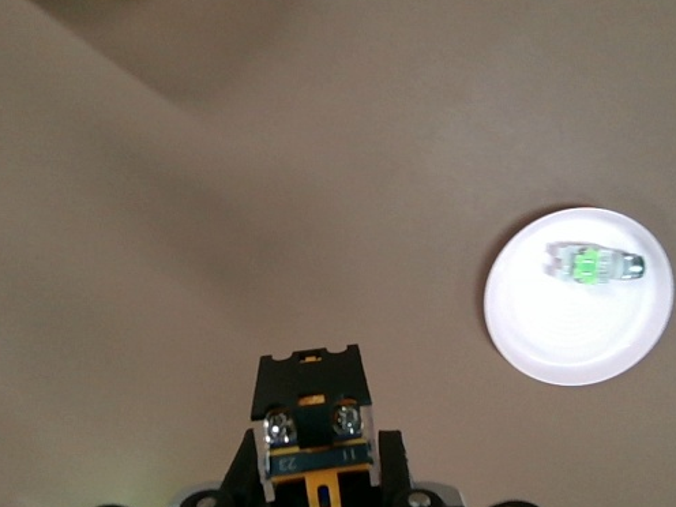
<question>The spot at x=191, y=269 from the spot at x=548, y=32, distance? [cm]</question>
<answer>roughly 41.8 cm</answer>
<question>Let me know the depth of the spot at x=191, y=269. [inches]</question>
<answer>roughly 21.8 in</answer>
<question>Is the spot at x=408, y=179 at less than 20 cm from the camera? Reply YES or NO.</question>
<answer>NO</answer>
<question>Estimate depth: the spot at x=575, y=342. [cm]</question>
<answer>roughly 53.6 cm</answer>
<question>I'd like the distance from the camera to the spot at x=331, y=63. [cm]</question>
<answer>roughly 50.4 cm</answer>
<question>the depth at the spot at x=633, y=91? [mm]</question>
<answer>roughly 489 mm</answer>
